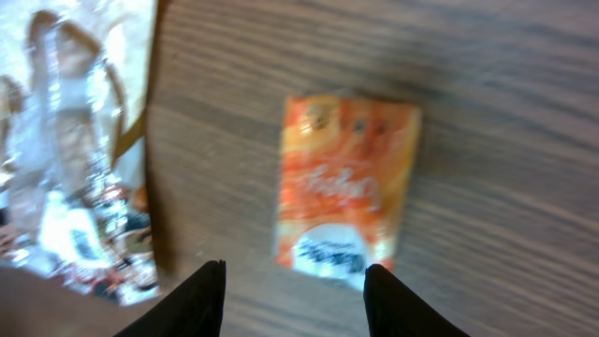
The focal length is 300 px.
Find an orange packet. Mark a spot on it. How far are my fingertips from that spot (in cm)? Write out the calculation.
Where the fingertips would meet: at (296, 278), depth ≈ 9.5 cm
Orange packet: at (350, 136), depth ≈ 11.4 cm
Ahead = object depth - fingertip depth = 11.4 - 9.5 = 1.9 cm
Right of the fingertips ≈ 2.0 cm
Down from the fingertips ≈ -4.6 cm
Total distance = √(ahead² + right² + down²) = √(1.9² + 2.0² + (-4.6)²) = 5.4 cm
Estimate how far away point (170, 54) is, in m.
0.161
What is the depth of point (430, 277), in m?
0.139
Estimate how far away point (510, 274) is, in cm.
12.8
